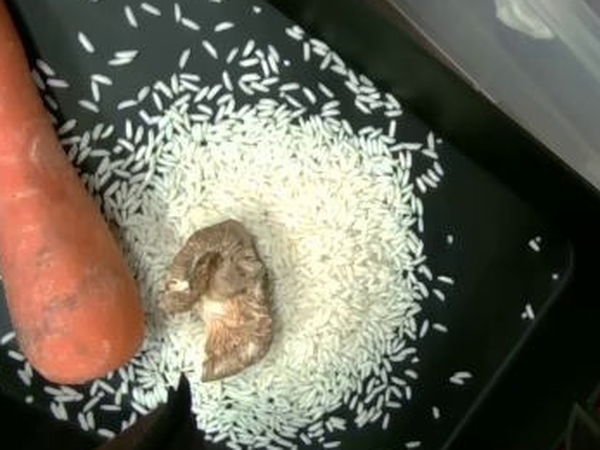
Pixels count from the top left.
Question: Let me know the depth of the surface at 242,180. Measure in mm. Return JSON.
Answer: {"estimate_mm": 202}

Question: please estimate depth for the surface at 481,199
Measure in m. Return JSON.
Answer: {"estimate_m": 0.208}

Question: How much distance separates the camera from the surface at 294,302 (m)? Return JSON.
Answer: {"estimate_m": 0.208}

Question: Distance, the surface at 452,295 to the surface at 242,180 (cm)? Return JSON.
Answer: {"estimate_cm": 9.0}

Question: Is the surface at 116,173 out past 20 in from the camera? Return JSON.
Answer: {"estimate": false}

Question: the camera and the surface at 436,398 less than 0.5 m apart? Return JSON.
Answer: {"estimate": true}

